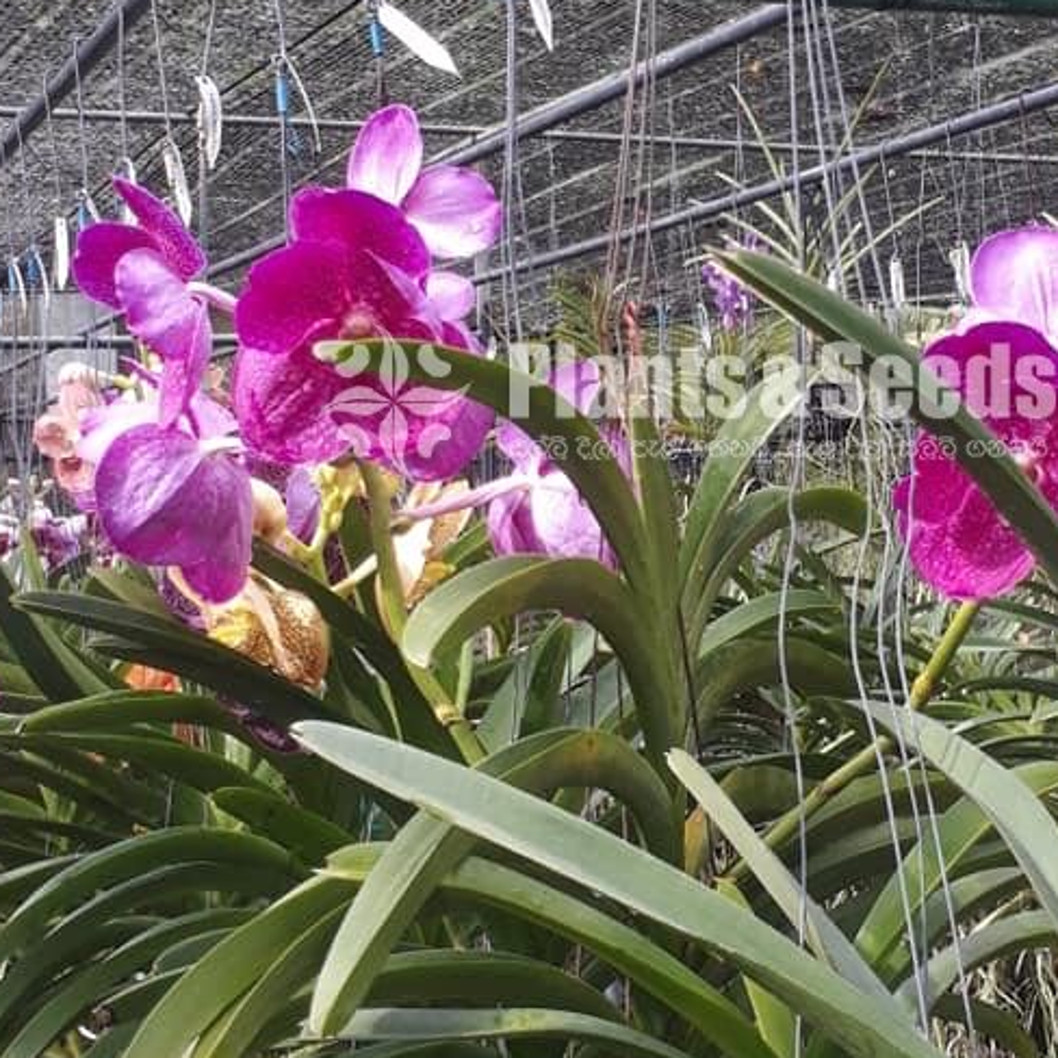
Distance from the orchid petal at <358, 226> to pixel <246, 649>? Use a full sentence.
Answer:
The Euclidean distance from pixel <246, 649> to the orchid petal at <358, 226> measures 9.2 inches.
Is the magenta orchid flower at <347, 304> or pixel <246, 649> the nearer one? Use a full sentence.
Answer:
Comparing how far the magenta orchid flower at <347, 304> and pixel <246, 649> are from the camera, the nearer is the magenta orchid flower at <347, 304>.
Camera distance of the orchid petal at <358, 226>? Use a full sentence.
Answer:
Along the camera's viewing axis, the orchid petal at <358, 226> is 35.9 inches out.
At what distance from the camera does pixel <300, 681> appear? Tell me briefly.
Answer:
The range from the camera to pixel <300, 681> is 42.5 inches.
